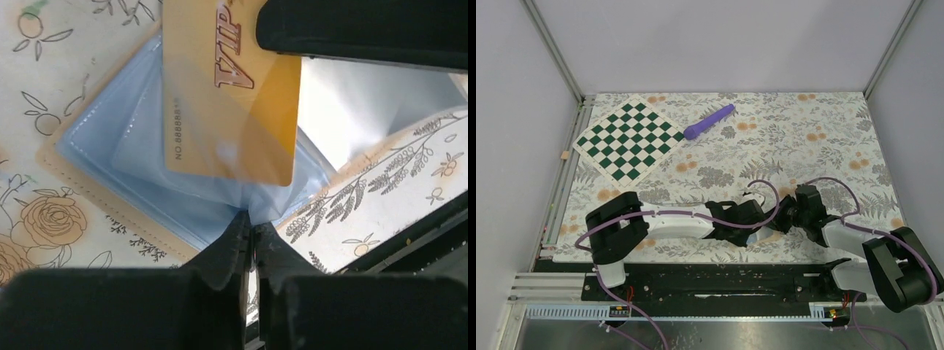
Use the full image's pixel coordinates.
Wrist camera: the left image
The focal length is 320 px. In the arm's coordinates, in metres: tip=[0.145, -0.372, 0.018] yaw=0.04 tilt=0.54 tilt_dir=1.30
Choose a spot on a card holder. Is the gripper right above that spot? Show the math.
Card holder: pixel (113, 157)
Where the gripper would land: (248, 210)
Offset right in the picture: about -0.060 m
Offset up in the picture: about 0.031 m
Picture right, in the arm's axes = (cos(yaw), sin(yaw)) = (cos(0.04), sin(0.04)) = (0.999, 0.040)
Picture up, in the arm's axes = (-sin(yaw), cos(yaw)) = (-0.040, 0.999)
Move = offset right * picture right + offset up * picture up = -0.060 * (0.999, 0.040) + 0.031 * (-0.040, 0.999) = (-0.061, 0.029) m
Goal = tip + move = (0.145, -0.372) + (-0.061, 0.029) = (0.084, -0.343) m
Length of the move = sqrt((-0.061)^2 + 0.029^2) = 0.068 m
Lined up (within 0.02 m)? 0.068 >= 0.02, so no
